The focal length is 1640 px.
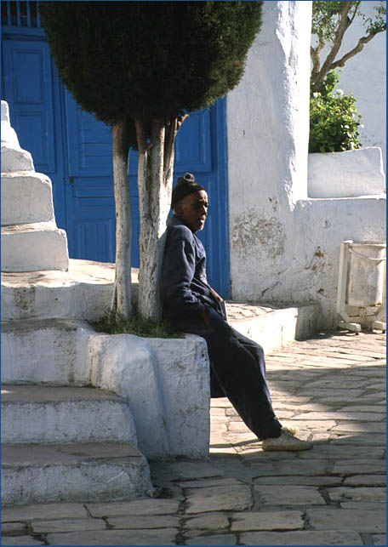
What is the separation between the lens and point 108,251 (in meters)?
16.7

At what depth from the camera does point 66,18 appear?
28.6ft

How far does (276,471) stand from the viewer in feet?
27.1

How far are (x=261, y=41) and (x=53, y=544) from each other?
11.4 meters

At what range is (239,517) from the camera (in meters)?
6.90

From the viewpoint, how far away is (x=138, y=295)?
9.91 m

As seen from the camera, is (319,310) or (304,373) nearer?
(304,373)

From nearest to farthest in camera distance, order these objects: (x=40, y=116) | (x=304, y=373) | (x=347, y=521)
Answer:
(x=347, y=521)
(x=304, y=373)
(x=40, y=116)

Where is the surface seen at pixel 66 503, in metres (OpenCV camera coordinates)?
(-0.56, 1.01, 7.23)

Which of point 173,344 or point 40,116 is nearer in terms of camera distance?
point 173,344

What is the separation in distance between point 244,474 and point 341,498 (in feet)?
2.88

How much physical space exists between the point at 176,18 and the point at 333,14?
57.9 feet

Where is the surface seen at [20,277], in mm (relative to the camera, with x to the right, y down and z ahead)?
(-1052, 26, 9981)

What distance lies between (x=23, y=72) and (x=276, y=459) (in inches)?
325

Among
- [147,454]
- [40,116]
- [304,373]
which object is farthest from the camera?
[40,116]

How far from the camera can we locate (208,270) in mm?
17287

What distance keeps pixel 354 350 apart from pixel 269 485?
25.4 feet

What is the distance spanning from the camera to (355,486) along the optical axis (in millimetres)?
7742

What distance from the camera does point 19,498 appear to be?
23.5 ft

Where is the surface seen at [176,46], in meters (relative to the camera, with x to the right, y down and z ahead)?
(-0.09, -1.21, 8.71)

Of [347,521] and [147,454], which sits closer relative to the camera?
[347,521]

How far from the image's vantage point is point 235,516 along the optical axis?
22.7 feet

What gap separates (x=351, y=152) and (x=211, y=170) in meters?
2.13
